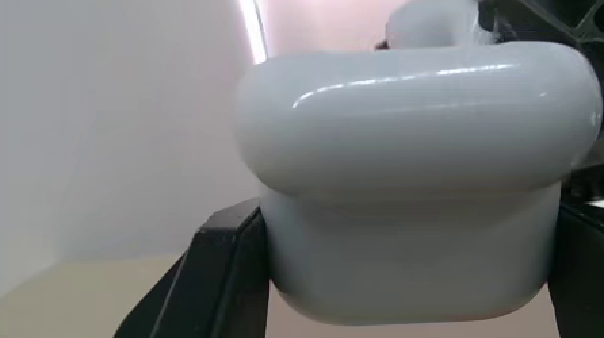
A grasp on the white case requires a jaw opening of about 0.045m.
